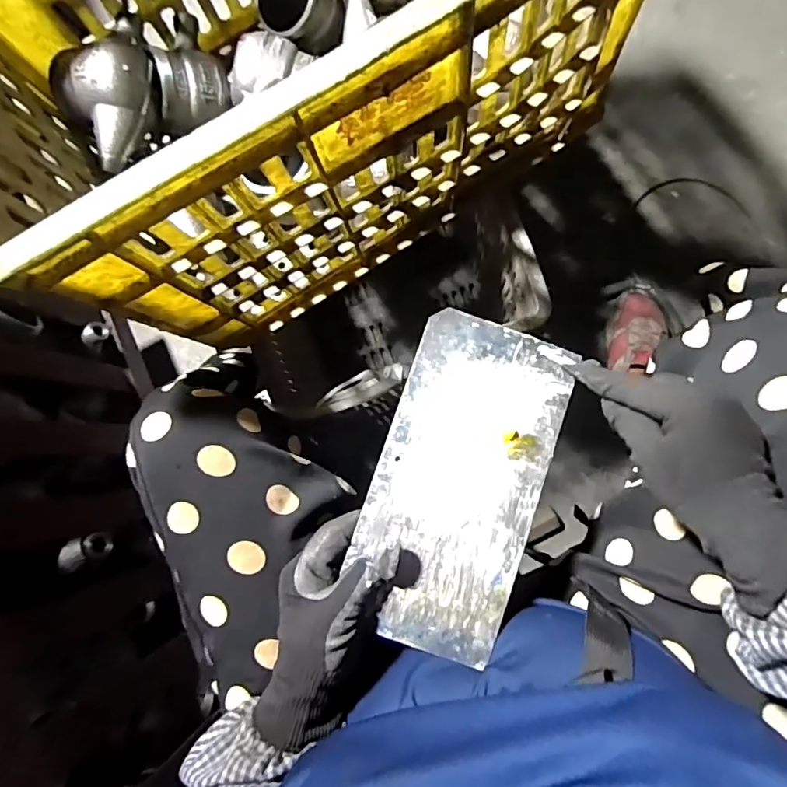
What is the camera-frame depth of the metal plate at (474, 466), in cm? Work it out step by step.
Edge pixels: (518, 331), (410, 648)
Real size parallel to the image plane ~ 24.3 cm
Size in the image = sqrt((518 - 410)**2 + (648 - 331)**2) = 335 px
Focal length ~ 520 px
Distance = focal length * real size / size in the image = 520 * 24.3 / 335 = 37.7 cm
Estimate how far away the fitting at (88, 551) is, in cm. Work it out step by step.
Edge pixels: (56, 562), (113, 541)
Real size parallel to the image plane ~ 6.2 cm
Size in the image = sqrt((113 - 56)**2 + (562 - 541)**2) = 61 px
Distance = focal length * real size / size in the image = 520 * 6.2 / 61 = 52.9 cm
